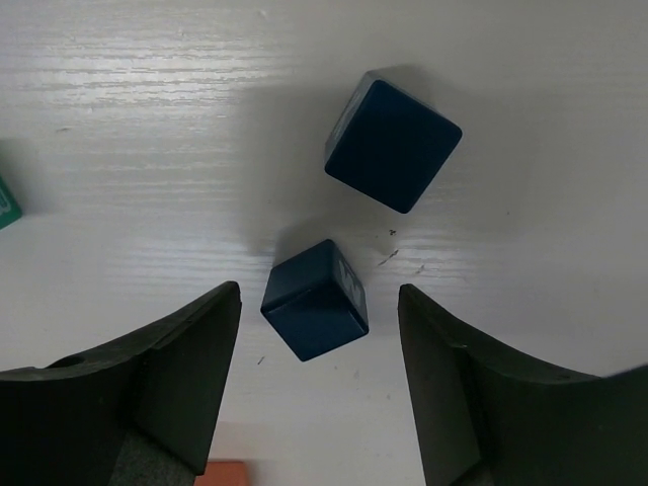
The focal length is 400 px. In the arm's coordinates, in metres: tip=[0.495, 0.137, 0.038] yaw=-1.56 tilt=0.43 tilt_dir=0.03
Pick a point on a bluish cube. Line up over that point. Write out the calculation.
Bluish cube: pixel (314, 299)
Where the gripper would land: (317, 291)
Offset right in the picture ≈ 0.000 m
Offset up in the picture ≈ 0.004 m
Picture right, in the arm's axes = (cos(yaw), sin(yaw)) = (cos(-1.56), sin(-1.56)) = (0.011, -1.000)
Picture up, in the arm's axes = (-sin(yaw), cos(yaw)) = (1.000, 0.011)
Move = offset right × picture right + offset up × picture up = 0.000 × (0.011, -1.000) + 0.004 × (1.000, 0.011) = (0.004, 0.000) m
Target = tip + move = (0.495, 0.137) + (0.004, 0.000) = (0.499, 0.137) m
Distance to move = √(0.004² + 0.000²) = 0.004 m
Already lined up (within 0.02 m)? 0.004 < 0.02, so yes
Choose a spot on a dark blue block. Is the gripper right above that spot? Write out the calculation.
Dark blue block: pixel (390, 142)
Where the gripper would land: (317, 291)
Offset right in the picture ≈ 0.023 m
Offset up in the picture ≈ 0.058 m
Picture right, in the arm's axes = (cos(yaw), sin(yaw)) = (cos(-1.56), sin(-1.56)) = (0.011, -1.000)
Picture up, in the arm's axes = (-sin(yaw), cos(yaw)) = (1.000, 0.011)
Move = offset right × picture right + offset up × picture up = 0.023 × (0.011, -1.000) + 0.058 × (1.000, 0.011) = (0.058, -0.022) m
Target = tip + move = (0.495, 0.137) + (0.058, -0.022) = (0.553, 0.115) m
Distance to move = √(0.058² + (-0.022)²) = 0.062 m
Lined up (within 0.02 m)? 0.062 ≥ 0.02, so no
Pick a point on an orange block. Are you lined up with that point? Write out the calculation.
Orange block: pixel (235, 470)
Where the gripper would land: (317, 291)
Offset right in the picture ≈ -0.049 m
Offset up in the picture ≈ -0.129 m
Picture right, in the arm's axes = (cos(yaw), sin(yaw)) = (cos(-1.56), sin(-1.56)) = (0.011, -1.000)
Picture up, in the arm's axes = (-sin(yaw), cos(yaw)) = (1.000, 0.011)
Move = offset right × picture right + offset up × picture up = -0.049 × (0.011, -1.000) + (-0.129) × (1.000, 0.011) = (-0.130, 0.048) m
Target = tip + move = (0.495, 0.137) + (-0.130, 0.048) = (0.365, 0.185) m
Distance to move = √((-0.130)² + 0.048²) = 0.139 m
Lined up (within 0.02 m)? 0.139 ≥ 0.02, so no
